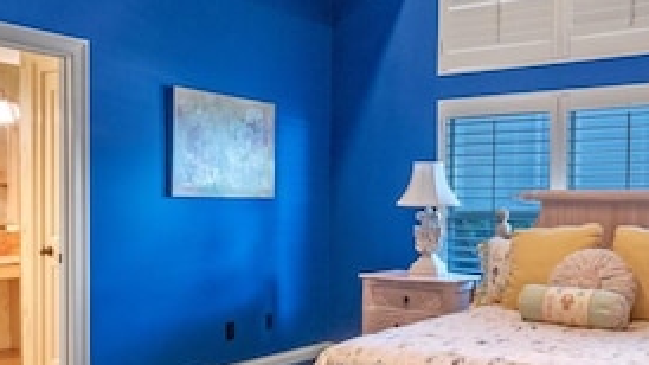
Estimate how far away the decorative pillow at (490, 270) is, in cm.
437.9
